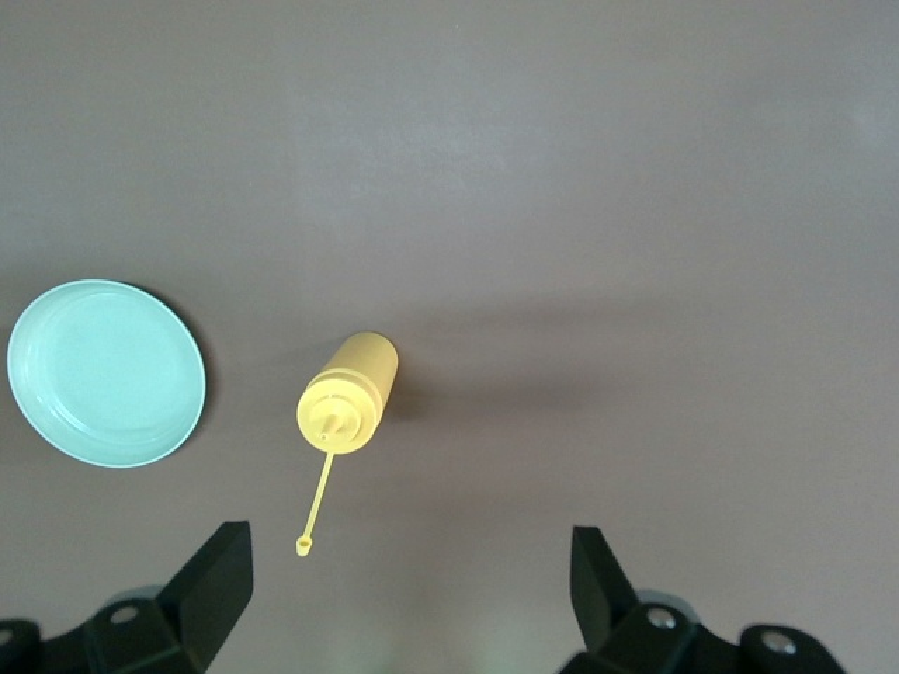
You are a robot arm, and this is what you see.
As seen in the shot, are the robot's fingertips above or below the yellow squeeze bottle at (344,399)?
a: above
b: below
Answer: b
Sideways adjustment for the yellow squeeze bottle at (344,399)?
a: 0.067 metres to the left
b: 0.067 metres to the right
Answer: a
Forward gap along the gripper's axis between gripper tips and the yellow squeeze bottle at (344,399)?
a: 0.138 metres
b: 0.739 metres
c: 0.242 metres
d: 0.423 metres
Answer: c
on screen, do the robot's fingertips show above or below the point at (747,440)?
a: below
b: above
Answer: a
